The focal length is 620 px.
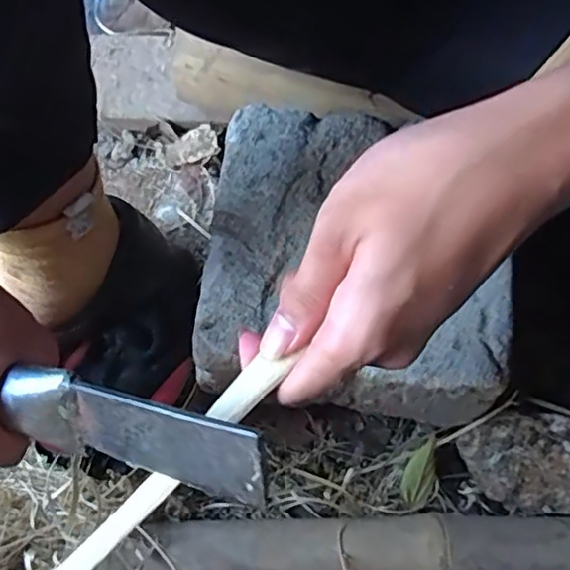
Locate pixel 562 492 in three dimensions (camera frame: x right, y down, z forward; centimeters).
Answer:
(18.1, 13.8, 40.9)

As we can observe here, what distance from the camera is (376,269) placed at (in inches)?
8.78

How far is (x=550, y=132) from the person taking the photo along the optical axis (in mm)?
218

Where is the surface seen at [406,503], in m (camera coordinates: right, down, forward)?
(0.086, 0.155, 0.428)

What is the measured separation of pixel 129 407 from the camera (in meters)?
0.237

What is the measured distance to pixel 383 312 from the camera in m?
0.223

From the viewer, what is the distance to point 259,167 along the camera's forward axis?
0.435 metres

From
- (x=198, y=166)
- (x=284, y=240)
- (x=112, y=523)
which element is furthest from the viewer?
(x=198, y=166)

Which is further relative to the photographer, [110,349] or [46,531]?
[110,349]

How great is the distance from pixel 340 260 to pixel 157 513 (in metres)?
0.261

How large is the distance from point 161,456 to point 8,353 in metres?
0.094

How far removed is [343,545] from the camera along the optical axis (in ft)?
1.257

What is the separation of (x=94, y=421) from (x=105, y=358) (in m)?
0.190

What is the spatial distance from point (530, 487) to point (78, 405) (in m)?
0.314

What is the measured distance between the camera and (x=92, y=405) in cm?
24.7

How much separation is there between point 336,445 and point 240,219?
0.179 meters

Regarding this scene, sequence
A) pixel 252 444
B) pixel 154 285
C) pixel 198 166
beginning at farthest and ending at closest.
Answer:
pixel 198 166 > pixel 154 285 > pixel 252 444

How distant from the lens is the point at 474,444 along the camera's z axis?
1.459 ft

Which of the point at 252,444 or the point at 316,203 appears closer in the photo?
the point at 252,444

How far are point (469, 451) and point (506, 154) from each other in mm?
286

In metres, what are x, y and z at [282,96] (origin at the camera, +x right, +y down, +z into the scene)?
(-0.005, -0.136, 0.492)

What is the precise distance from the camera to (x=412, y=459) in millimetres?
436

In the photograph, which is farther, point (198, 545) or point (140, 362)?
point (140, 362)
